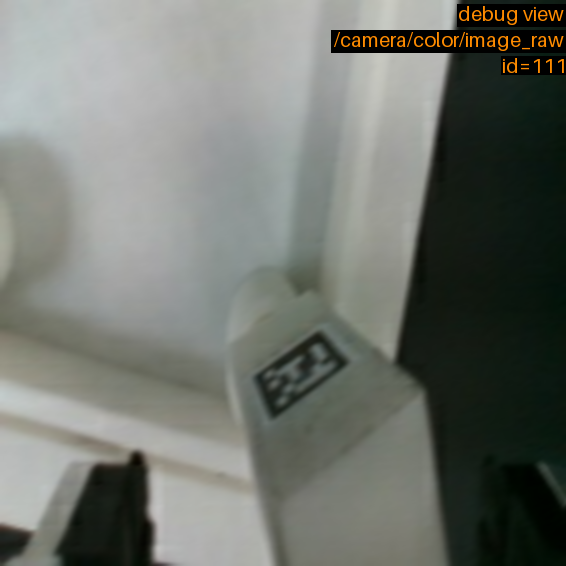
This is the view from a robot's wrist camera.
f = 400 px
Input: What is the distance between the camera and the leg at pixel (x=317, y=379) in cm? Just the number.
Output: 9
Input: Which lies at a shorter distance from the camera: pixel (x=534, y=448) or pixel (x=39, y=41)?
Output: pixel (x=39, y=41)
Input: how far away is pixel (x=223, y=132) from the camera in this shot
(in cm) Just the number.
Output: 16
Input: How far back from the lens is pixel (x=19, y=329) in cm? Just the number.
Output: 15
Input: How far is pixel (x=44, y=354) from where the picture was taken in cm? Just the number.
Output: 15
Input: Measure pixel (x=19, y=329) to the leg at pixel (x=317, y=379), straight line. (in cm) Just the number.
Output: 12
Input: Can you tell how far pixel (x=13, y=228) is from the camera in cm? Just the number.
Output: 15
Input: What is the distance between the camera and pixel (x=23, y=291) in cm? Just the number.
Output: 15
